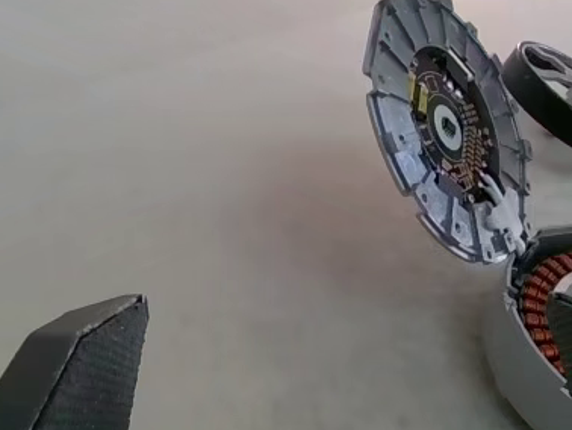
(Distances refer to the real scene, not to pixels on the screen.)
point (x=409, y=96) → point (x=534, y=305) length	8 cm
nearest to cam (point (x=483, y=233)|point (x=315, y=265))	Point (x=483, y=233)
depth of point (x=553, y=186)	29 cm
more distant: point (x=351, y=297) or point (x=486, y=259)	Point (x=351, y=297)
